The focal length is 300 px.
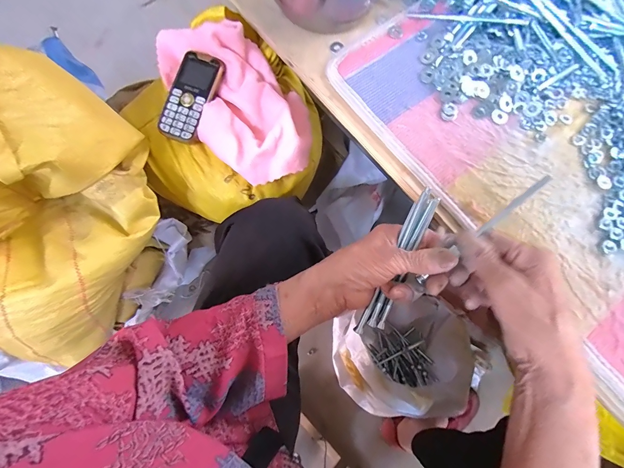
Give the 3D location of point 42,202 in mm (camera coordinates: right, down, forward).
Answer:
(-373, -43, 417)

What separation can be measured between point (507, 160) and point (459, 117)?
7.6cm

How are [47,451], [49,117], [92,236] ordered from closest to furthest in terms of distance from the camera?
[47,451] < [49,117] < [92,236]

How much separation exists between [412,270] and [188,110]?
364 millimetres

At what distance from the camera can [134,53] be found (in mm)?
1223

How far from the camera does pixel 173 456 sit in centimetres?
25.4

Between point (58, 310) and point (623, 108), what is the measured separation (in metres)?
0.72

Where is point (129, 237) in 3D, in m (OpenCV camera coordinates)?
(-0.233, 0.005, 0.383)

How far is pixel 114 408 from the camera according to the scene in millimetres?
236

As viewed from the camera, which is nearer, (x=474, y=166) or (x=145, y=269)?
(x=474, y=166)

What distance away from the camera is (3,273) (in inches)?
13.65

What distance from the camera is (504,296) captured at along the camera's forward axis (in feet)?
0.78

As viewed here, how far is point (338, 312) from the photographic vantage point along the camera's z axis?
12.08 inches

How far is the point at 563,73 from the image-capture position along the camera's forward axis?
37.2 cm

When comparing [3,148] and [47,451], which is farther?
[3,148]

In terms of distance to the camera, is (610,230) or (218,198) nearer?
(610,230)

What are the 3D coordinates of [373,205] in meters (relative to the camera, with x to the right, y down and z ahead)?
(0.123, -0.057, 0.598)

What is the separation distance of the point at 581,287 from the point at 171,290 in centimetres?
56.2

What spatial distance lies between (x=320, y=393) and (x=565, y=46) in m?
0.77

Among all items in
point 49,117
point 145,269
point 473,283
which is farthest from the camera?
point 145,269

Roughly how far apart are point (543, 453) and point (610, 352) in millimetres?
151

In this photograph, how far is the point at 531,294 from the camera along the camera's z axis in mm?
224

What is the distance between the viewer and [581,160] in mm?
351
